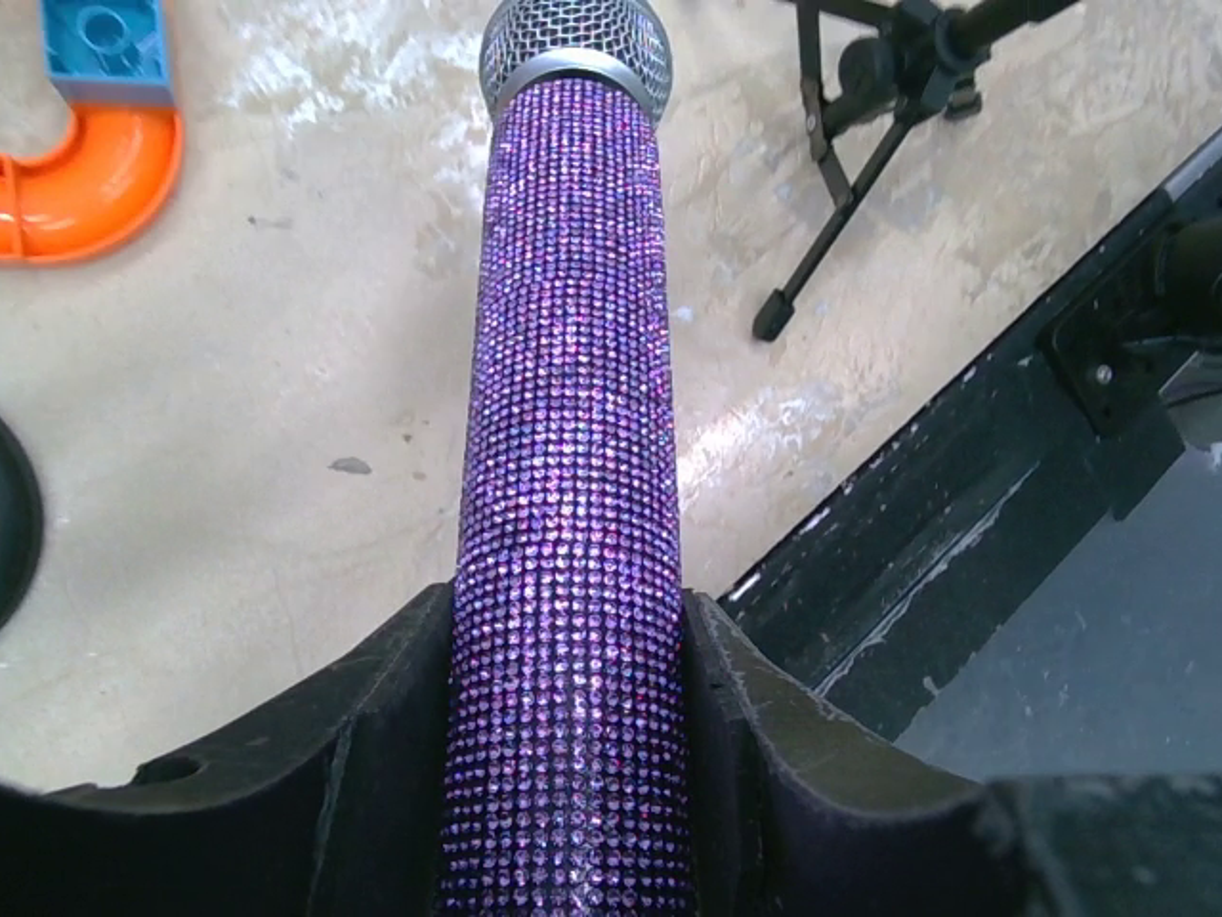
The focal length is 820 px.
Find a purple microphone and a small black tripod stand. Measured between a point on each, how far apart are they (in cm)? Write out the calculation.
Purple microphone: pixel (569, 333), depth ≈ 14.6 cm
Small black tripod stand: pixel (907, 67), depth ≈ 29.1 cm
Difference across the image ≈ 16.4 cm
Depth difference = 29.1 − 14.6 = 14.5 cm
Distance = √(difference across the image² + depth difference²) = √(16.4² + 14.5²) = 21.9 cm
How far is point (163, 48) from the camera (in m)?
0.251
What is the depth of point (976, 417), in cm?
40.6
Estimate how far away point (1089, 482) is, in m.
0.429
